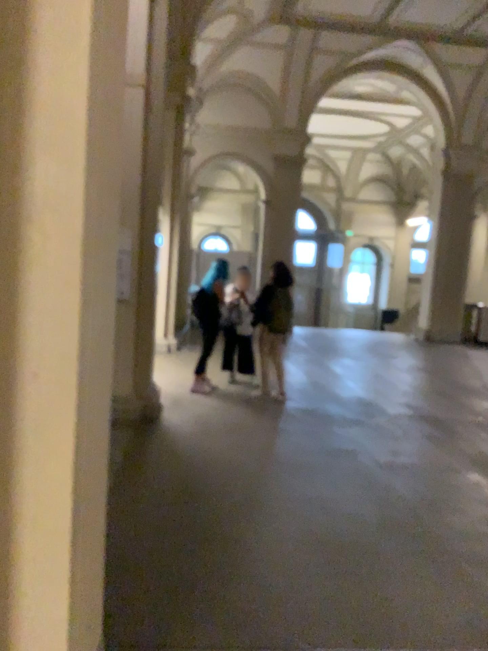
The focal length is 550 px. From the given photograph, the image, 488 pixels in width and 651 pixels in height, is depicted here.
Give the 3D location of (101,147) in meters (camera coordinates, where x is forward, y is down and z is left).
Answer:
(1.41, -0.45, 0.37)

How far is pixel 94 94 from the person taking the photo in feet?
4.27

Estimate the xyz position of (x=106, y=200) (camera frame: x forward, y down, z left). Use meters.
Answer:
(1.55, -0.35, 0.39)

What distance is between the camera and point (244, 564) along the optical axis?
288 centimetres

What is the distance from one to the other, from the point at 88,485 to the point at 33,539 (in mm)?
294

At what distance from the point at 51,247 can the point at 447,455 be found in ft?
14.5

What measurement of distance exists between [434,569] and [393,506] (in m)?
0.79

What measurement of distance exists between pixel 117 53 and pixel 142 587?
2.28 metres

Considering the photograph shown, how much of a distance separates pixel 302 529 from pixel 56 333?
2.51m

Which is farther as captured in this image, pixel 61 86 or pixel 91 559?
pixel 91 559

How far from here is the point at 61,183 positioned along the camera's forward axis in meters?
1.25

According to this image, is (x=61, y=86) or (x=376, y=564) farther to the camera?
(x=376, y=564)

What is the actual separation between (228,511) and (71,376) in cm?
246

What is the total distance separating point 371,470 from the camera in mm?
4371

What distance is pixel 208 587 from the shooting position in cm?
265

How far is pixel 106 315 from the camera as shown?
1693mm

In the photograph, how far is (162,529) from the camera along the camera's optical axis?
3189 millimetres

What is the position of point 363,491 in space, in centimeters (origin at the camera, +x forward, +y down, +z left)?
(397, 120, -85)

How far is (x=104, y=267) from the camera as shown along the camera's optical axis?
1595 mm

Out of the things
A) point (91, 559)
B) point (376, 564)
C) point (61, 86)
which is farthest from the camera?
point (376, 564)

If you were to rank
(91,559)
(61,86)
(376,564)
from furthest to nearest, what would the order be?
(376,564)
(91,559)
(61,86)

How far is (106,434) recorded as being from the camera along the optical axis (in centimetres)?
180
